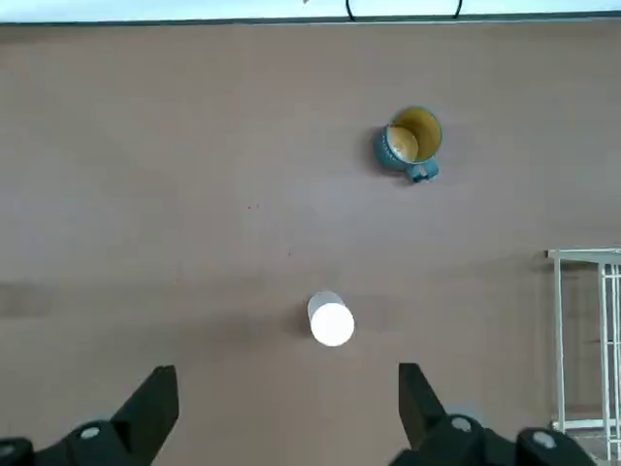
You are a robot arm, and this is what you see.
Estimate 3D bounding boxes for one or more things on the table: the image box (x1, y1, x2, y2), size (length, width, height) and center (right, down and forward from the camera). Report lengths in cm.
- white cylinder: [308, 290, 355, 347]; [5.7, 5.6, 12.8]; [2.6, 11.9, 55.1] cm
- blue mug: [375, 107, 441, 183]; [9.6, 9.4, 9.1]; [14.8, -13.7, 57.1] cm

